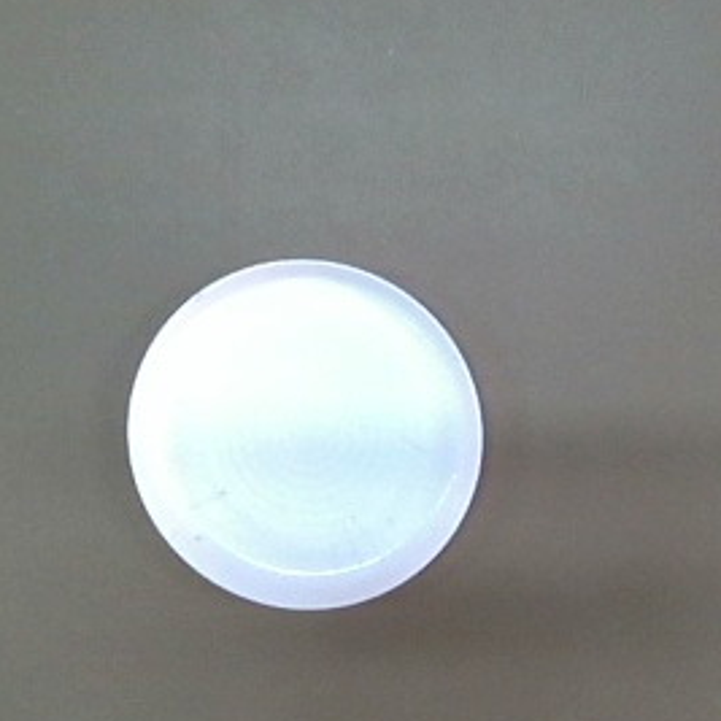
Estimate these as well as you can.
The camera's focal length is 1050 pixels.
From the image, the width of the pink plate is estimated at 185 millimetres.
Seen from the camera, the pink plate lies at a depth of 553 millimetres.
